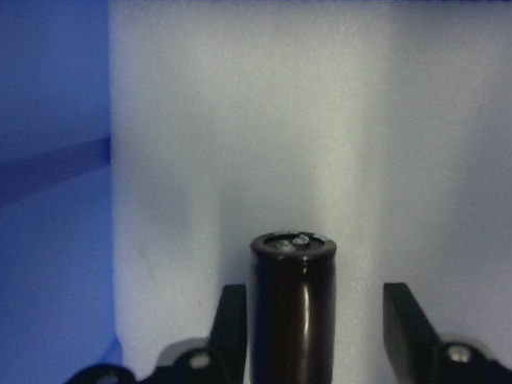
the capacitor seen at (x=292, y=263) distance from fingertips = 17 millimetres
